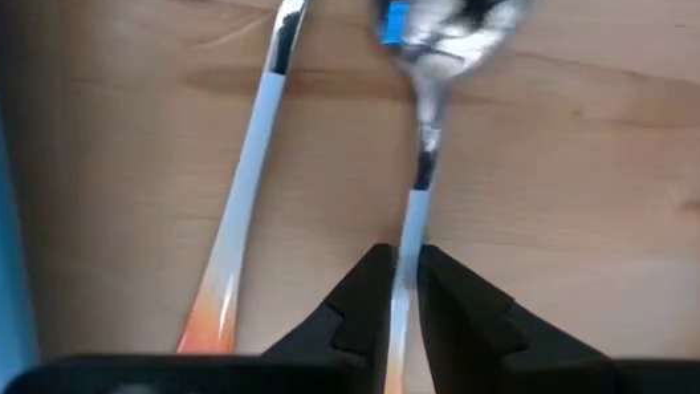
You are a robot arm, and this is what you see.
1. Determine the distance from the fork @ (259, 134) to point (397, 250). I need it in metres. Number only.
0.046
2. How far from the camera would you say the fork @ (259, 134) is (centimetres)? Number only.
9.4
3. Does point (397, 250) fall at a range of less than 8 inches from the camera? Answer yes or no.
yes
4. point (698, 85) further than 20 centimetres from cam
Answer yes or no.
no
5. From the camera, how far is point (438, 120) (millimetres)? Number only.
101
